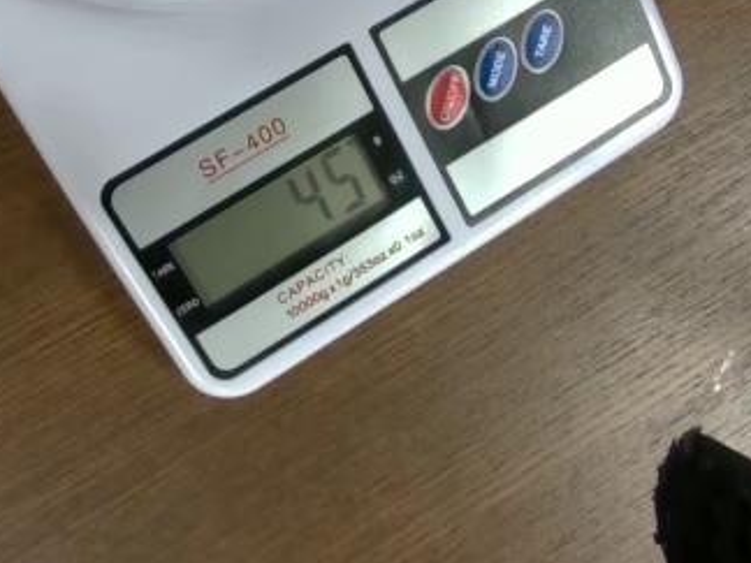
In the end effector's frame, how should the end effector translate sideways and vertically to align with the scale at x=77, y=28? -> Left by 5.2 cm, up by 3.4 cm.
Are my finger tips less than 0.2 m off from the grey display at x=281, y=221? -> Yes.
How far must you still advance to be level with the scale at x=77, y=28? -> Around 9.4 cm.
